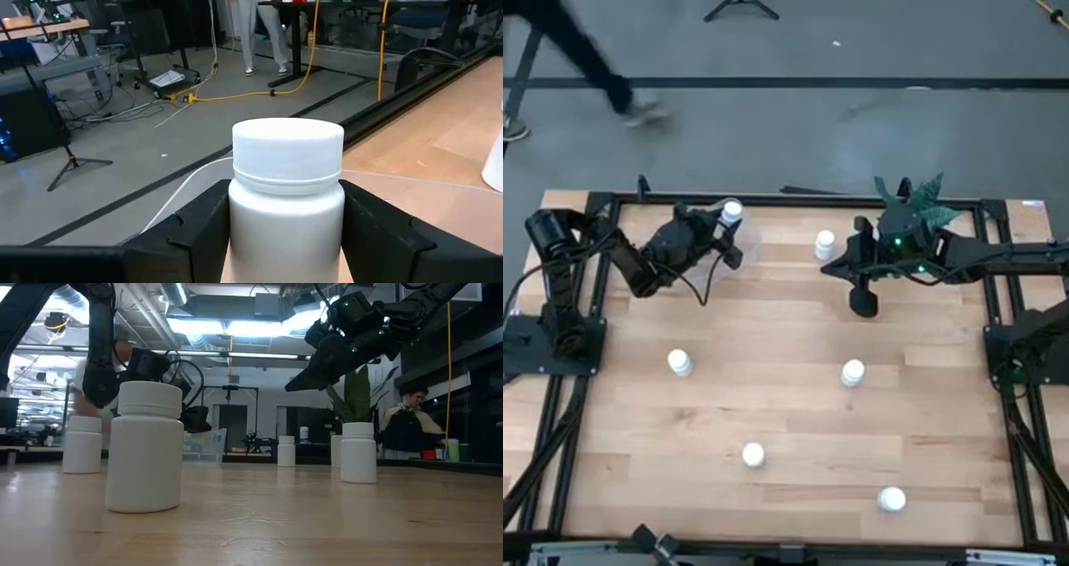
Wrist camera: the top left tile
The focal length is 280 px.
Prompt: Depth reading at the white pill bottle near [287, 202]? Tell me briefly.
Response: Roughly 9 cm.

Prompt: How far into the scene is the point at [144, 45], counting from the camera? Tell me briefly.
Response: About 316 cm from the camera.

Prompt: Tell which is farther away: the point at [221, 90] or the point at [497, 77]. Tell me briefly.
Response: The point at [221, 90] sits farther back.

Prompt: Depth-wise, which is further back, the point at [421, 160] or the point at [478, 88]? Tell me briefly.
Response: The point at [478, 88] is the more distant one.

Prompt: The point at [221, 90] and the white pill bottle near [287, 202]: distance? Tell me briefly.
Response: I get 267 cm.

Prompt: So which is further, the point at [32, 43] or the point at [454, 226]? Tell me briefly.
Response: The farther one is the point at [32, 43].

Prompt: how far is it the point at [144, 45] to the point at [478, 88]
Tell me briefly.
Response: About 334 cm.

